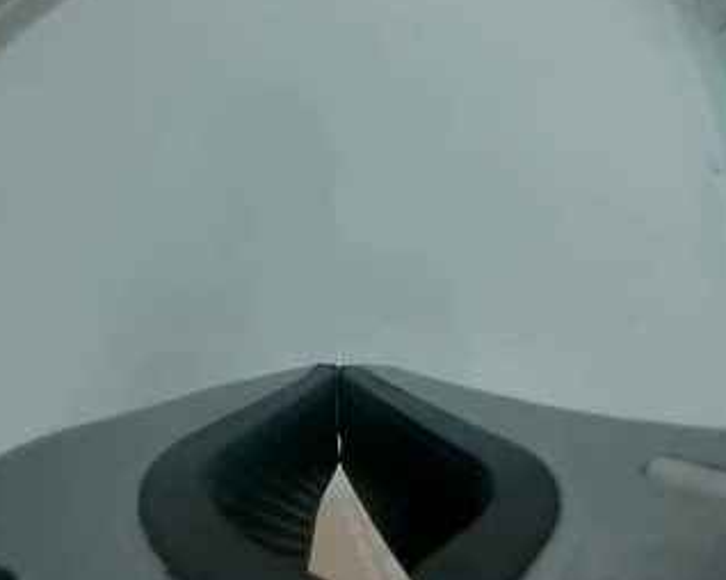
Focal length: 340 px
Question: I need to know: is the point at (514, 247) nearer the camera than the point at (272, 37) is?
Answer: No.

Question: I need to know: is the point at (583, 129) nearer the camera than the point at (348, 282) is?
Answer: No.

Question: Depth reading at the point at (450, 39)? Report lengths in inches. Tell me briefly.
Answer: Close to 25.4 inches.

